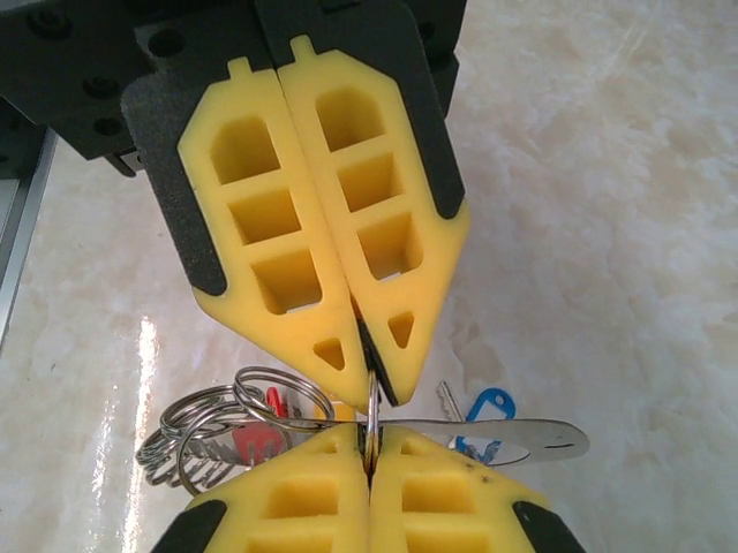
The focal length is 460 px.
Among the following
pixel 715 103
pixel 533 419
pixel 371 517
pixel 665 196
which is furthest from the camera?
pixel 715 103

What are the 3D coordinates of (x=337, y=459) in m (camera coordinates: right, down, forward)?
(-0.005, 0.030, 0.076)

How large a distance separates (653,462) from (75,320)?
1.138ft

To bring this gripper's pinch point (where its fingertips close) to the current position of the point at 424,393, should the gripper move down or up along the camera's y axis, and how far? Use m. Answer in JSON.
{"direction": "down", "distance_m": 0.030}

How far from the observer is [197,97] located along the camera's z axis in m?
0.077

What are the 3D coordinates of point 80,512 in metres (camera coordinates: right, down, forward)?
(-0.144, 0.115, 0.224)

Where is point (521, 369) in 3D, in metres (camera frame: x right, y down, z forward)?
(0.093, 0.053, 0.275)

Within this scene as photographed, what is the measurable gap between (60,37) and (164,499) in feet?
0.723

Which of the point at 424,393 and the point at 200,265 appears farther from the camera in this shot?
the point at 424,393

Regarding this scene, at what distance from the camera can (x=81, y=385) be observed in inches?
9.95

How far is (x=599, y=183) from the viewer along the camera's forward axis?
1.146ft

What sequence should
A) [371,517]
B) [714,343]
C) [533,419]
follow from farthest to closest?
[714,343] → [533,419] → [371,517]

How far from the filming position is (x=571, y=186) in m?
0.347

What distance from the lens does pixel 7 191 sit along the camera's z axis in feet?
1.022

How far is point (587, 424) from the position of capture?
0.859 feet

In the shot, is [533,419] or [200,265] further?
[533,419]

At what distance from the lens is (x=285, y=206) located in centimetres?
8.2

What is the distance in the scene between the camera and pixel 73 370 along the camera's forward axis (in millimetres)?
256

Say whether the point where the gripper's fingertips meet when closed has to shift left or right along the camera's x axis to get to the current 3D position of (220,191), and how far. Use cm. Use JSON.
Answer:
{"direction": "left", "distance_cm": 2.6}

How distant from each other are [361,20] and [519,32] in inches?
16.97

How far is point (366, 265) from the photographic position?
0.081 metres

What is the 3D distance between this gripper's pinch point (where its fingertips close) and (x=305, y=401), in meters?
0.168

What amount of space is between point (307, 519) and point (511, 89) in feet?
1.352

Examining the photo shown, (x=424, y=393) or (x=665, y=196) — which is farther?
(x=665, y=196)

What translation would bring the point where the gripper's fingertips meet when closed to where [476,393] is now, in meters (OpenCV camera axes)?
(0.062, 0.031, 0.173)

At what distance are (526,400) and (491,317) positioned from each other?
5.5 centimetres

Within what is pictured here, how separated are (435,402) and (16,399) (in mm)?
233
